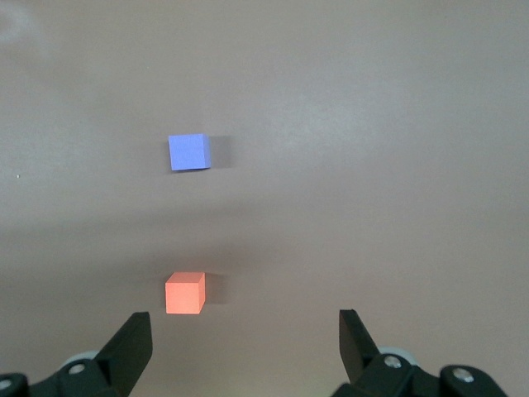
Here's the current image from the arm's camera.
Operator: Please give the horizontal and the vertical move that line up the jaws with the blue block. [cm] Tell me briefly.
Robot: You'd go 12.1 cm left and 10.1 cm up.
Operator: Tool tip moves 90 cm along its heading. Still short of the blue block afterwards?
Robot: no
